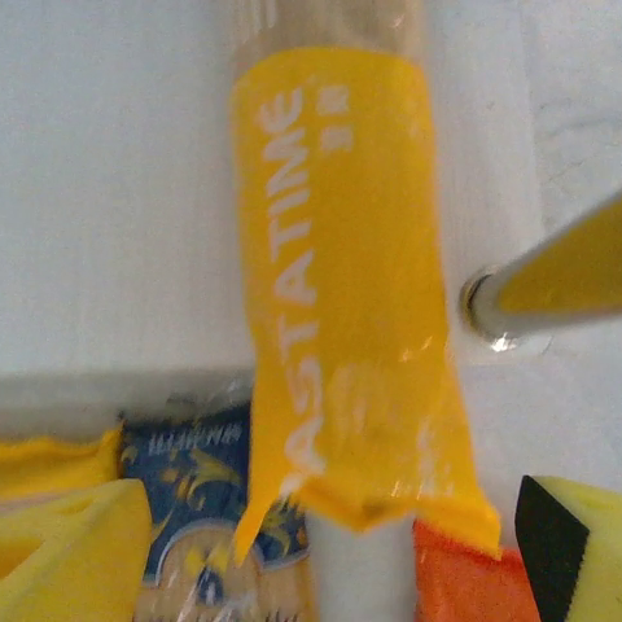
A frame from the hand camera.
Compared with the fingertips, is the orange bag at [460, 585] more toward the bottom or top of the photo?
The orange bag at [460, 585] is nearer the bottom of the photo than the fingertips.
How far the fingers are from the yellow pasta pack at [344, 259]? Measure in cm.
8.0 centimeters from the fingertips.
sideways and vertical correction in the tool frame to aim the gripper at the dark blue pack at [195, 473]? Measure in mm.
In the tool frame, pointing the fingers straight at the dark blue pack at [195, 473] calls for a shift of 56 millimeters to the left and 82 millimeters down.
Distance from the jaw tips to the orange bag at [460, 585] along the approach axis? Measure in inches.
The orange bag at [460, 585]: 2.7 inches.
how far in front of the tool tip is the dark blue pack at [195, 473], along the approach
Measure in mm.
93 millimeters forward.
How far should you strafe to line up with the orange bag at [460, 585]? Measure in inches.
Something like 2.1 inches to the right.
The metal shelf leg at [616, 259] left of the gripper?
no
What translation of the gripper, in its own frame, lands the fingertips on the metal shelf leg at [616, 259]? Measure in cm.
In the gripper's frame, the offset from the fingertips to the metal shelf leg at [616, 259] is 6.1 centimeters to the right, 3.5 centimeters up and 3.5 centimeters forward.
